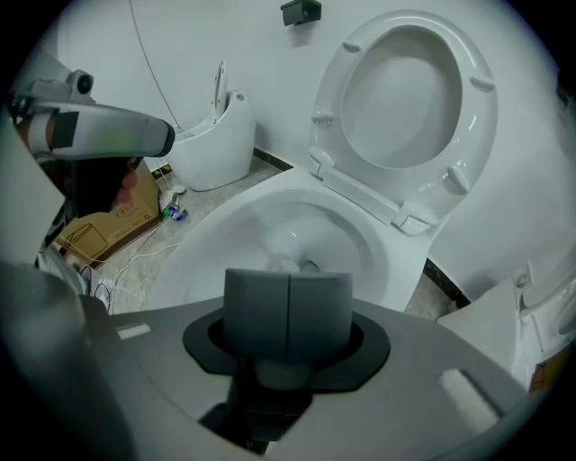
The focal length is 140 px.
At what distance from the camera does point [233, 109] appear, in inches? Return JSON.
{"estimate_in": 24}

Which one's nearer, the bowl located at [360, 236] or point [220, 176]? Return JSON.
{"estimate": "bowl located at [360, 236]"}

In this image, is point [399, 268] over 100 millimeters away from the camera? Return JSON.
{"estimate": true}

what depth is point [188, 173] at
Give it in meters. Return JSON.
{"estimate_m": 0.74}

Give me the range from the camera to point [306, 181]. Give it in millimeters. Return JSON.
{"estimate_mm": 323}

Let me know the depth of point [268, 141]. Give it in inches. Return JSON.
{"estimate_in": 40}

